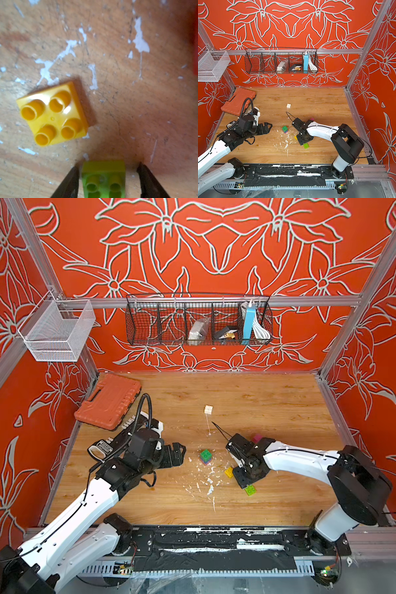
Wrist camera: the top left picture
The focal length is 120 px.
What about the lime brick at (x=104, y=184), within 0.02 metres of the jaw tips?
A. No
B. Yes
B. Yes
